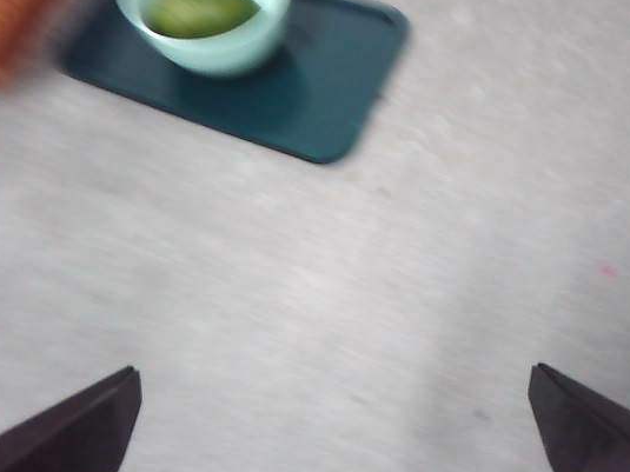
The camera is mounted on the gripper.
Looking at the gripper, you'd find the dark tray @ 303,106 off to the left in this shot.
Compared with the jaws, the bowl @ 232,53 is further to the left in the image.
